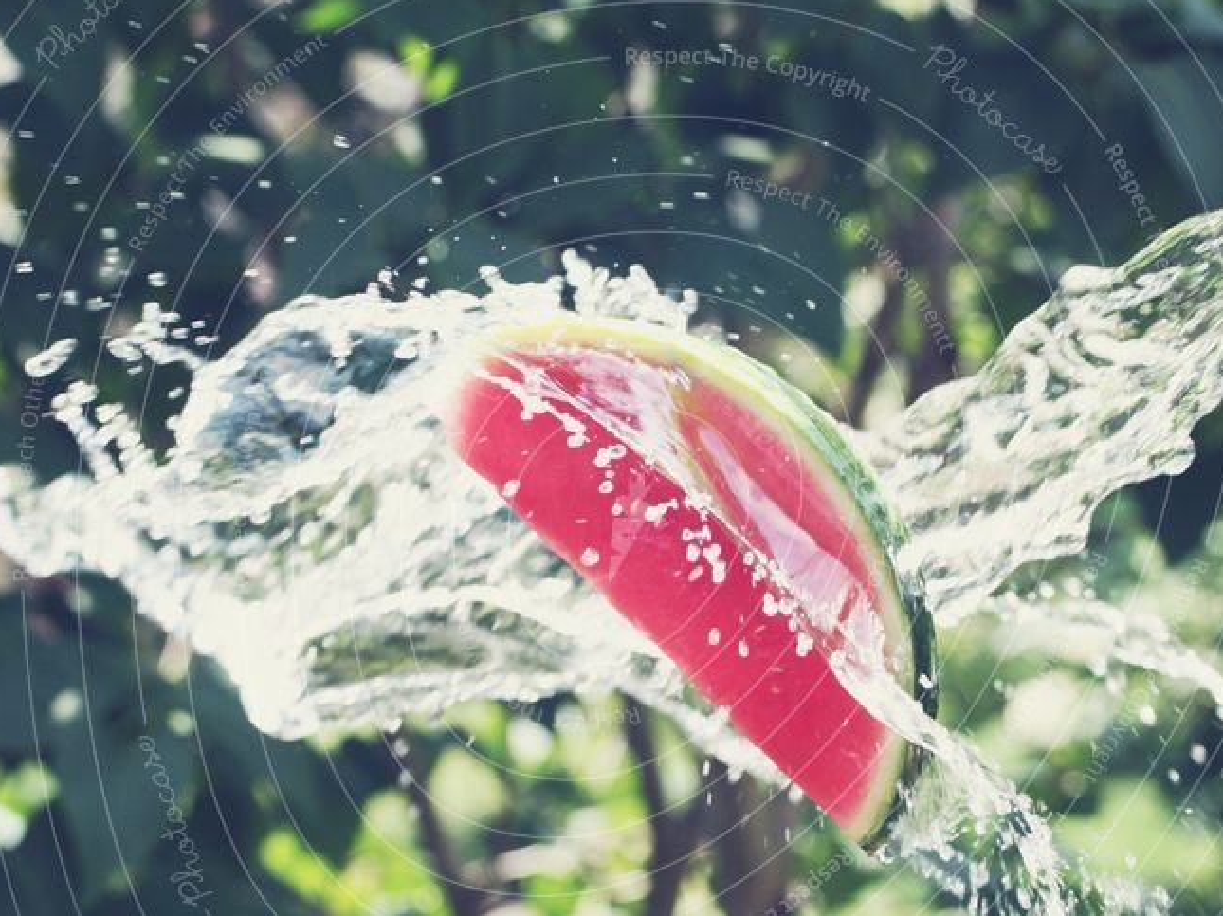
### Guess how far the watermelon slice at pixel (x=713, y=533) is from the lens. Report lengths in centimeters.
100.8 centimeters

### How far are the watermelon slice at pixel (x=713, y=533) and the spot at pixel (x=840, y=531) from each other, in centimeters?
4.9 centimeters

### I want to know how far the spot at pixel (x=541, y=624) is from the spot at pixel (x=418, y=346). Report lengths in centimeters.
11.6 centimeters

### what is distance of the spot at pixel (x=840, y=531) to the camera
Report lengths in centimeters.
101.6 centimeters

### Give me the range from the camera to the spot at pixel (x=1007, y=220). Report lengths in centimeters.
104.7 centimeters

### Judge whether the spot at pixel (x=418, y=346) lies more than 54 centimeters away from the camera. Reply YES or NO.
YES

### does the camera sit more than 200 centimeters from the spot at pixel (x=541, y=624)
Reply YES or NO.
NO

